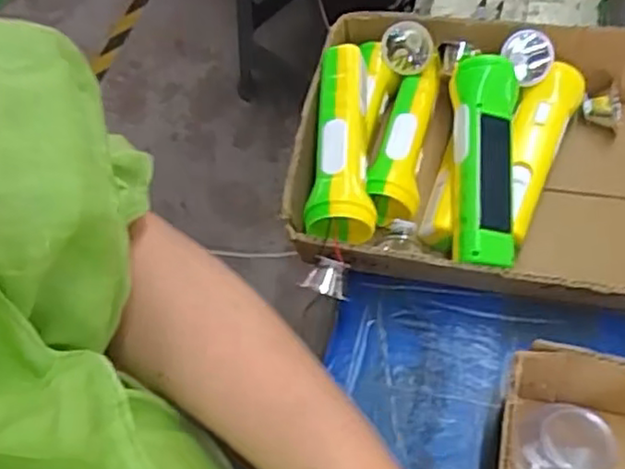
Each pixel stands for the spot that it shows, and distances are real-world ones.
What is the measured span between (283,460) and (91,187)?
0.14 m

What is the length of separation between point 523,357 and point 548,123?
0.749 ft

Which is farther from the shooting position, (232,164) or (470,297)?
(232,164)

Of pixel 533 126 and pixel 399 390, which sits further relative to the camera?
pixel 533 126

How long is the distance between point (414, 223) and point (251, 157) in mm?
1135

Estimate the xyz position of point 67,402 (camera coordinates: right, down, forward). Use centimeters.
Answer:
(-8.0, 5.5, 22.4)

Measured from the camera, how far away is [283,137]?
164.2 centimetres

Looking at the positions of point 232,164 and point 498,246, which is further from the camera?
point 232,164

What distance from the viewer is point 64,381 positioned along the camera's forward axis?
0.23 meters

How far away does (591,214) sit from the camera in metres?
0.57

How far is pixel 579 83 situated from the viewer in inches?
22.66

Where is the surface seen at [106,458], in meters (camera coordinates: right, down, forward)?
(-0.074, 0.081, 0.244)

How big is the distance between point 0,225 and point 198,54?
67.14 inches

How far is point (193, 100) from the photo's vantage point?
5.791 ft

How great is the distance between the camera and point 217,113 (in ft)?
5.64

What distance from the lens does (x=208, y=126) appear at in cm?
170.5

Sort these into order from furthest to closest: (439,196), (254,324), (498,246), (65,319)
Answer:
(439,196)
(498,246)
(254,324)
(65,319)

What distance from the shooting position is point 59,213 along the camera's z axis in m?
0.23

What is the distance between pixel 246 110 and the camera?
5.544 ft

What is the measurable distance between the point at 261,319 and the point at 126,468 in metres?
0.09

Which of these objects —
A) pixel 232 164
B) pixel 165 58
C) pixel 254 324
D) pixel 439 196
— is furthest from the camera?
pixel 165 58

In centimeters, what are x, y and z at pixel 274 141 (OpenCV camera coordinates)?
(-9.2, -22.5, 164.0)

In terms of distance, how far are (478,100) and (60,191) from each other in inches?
14.32
